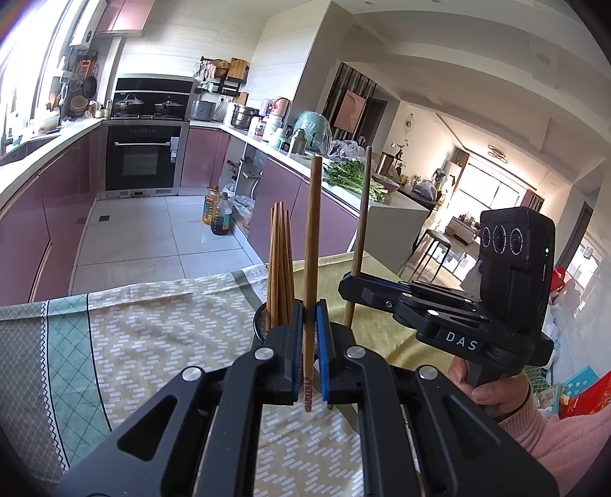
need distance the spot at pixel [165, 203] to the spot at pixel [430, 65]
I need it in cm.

323cm

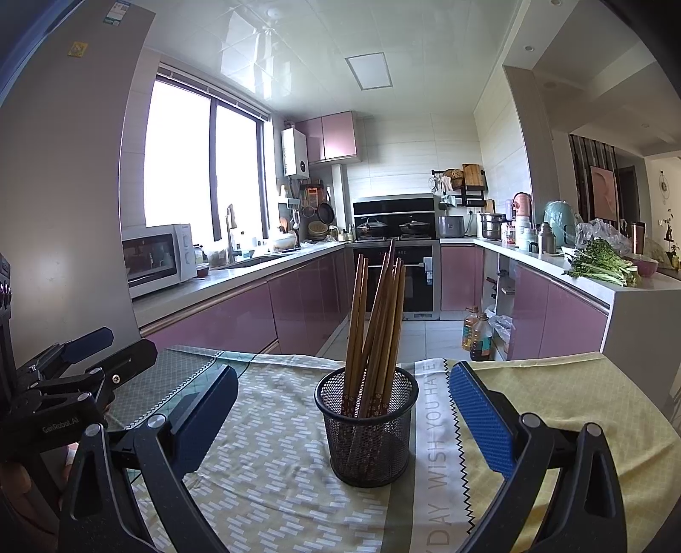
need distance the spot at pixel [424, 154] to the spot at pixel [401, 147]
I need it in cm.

27cm

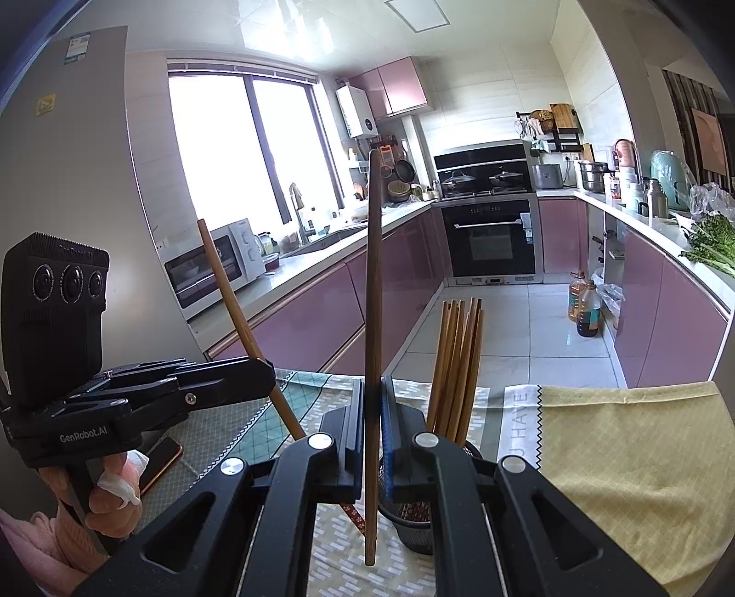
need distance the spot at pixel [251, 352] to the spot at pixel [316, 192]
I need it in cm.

228cm

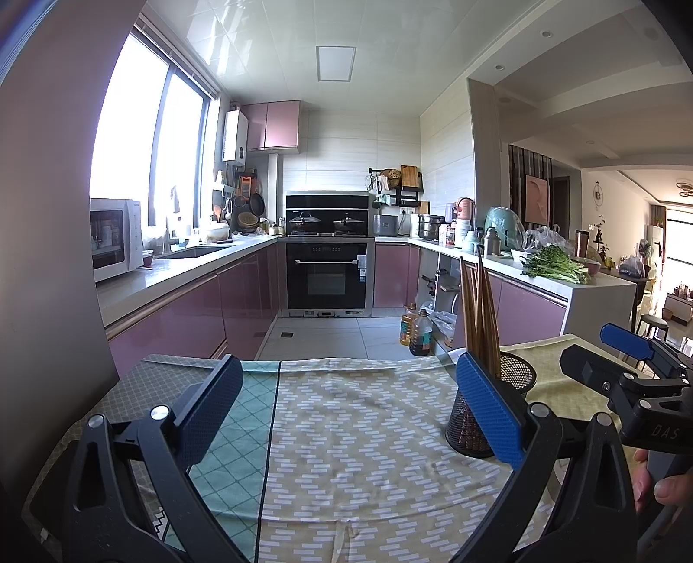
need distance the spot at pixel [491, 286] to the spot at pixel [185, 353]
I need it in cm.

130cm

